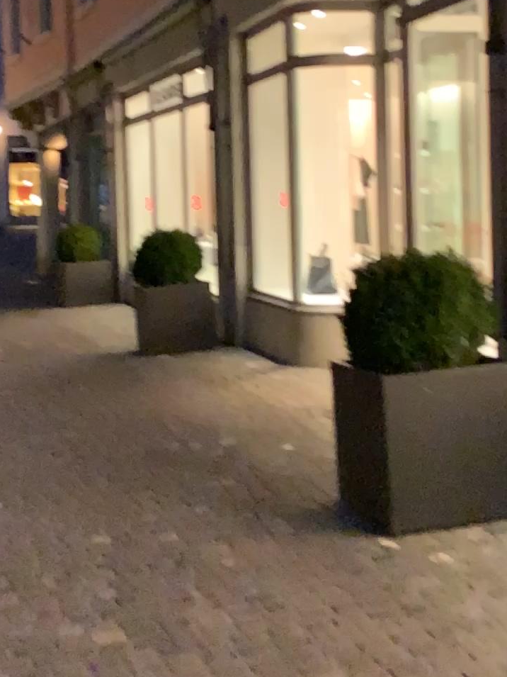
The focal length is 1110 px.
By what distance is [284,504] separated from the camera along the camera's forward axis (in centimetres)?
468

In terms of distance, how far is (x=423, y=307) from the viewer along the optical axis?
430 centimetres

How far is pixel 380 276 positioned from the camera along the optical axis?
14.5ft

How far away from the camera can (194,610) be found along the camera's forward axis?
11.8ft

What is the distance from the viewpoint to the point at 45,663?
326 centimetres

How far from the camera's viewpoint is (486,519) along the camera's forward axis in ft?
14.2
